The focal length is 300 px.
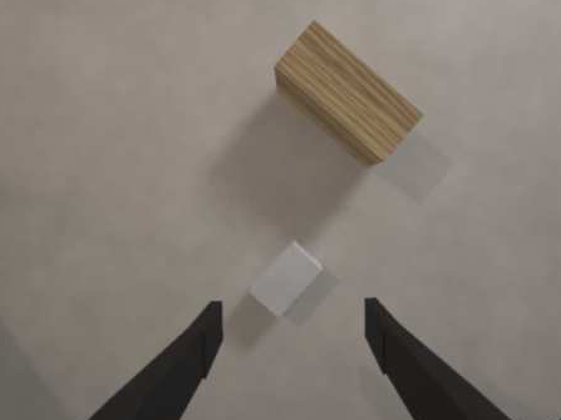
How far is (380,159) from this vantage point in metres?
0.23

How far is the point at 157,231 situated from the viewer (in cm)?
29.0

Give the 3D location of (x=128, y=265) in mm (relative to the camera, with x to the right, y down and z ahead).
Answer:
(-142, 51, 293)

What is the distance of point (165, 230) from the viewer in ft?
0.95

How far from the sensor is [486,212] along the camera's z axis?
0.28 m

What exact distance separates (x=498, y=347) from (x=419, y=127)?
0.23m

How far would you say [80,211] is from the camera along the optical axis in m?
0.29

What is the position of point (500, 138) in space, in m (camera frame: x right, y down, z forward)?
(0.213, -0.070, 0.274)

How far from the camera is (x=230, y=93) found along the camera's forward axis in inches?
11.00

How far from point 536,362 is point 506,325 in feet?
0.16

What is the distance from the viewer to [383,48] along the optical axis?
10.69 inches

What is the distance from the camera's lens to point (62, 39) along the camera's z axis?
0.923ft

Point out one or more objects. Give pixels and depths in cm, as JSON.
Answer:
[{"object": "block", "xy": [285, 278], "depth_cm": 26.4}]
